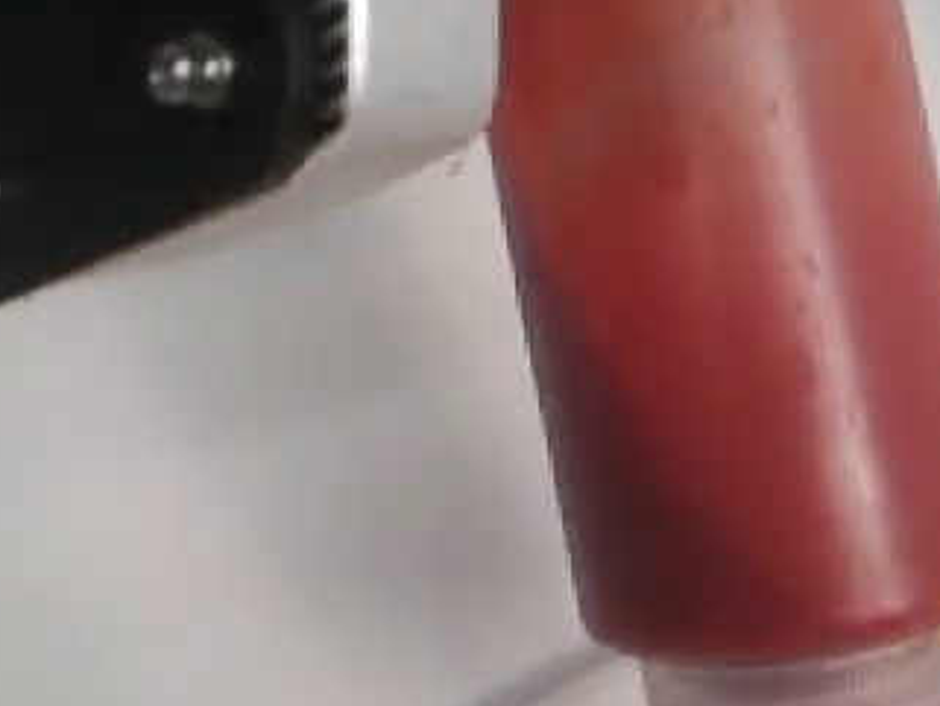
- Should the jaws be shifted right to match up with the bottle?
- yes
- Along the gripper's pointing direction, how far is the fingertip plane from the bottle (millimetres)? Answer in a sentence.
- Depth-wise, along the approach, the bottle lies in front of the fingers by 34 mm.
